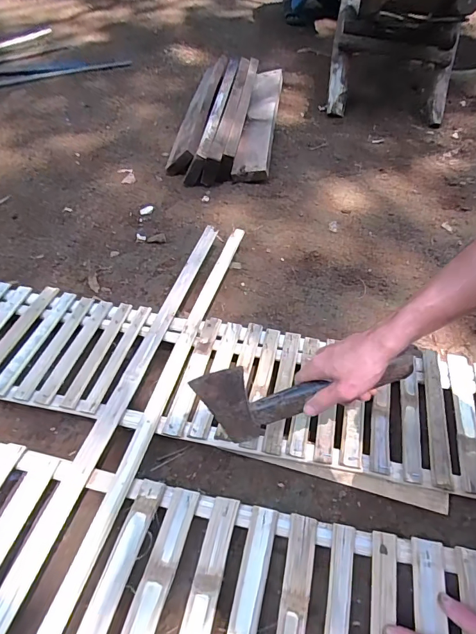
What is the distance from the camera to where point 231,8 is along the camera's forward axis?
211.0 centimetres

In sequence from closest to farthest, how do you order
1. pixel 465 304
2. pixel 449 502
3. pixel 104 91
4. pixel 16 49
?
1. pixel 465 304
2. pixel 449 502
3. pixel 104 91
4. pixel 16 49

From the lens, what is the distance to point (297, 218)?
0.95 m

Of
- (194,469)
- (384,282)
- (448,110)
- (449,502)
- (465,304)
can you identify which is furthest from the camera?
(448,110)

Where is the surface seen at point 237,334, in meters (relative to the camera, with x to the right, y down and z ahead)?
(0.002, 0.030, 0.684)

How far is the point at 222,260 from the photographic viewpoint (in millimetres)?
805

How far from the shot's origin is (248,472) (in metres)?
0.57

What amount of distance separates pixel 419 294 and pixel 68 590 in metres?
0.53

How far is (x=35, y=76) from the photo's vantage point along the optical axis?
160.9 cm

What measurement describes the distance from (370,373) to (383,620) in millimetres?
279

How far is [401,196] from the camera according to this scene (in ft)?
3.22

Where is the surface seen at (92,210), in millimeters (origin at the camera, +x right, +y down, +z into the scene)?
(-367, -276, 1019)

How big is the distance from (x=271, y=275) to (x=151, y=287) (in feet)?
0.84

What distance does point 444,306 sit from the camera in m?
0.39

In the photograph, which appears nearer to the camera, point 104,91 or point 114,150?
point 114,150

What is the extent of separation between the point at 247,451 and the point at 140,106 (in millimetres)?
1328

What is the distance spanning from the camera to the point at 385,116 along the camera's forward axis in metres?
1.28

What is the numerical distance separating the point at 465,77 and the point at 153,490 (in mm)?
1707

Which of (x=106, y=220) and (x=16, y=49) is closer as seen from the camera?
(x=106, y=220)

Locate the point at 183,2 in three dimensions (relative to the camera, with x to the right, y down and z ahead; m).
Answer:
(-0.306, -1.811, 2.185)

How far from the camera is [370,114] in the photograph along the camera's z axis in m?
1.31

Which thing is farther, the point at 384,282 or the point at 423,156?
the point at 423,156

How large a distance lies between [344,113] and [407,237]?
68.6 cm
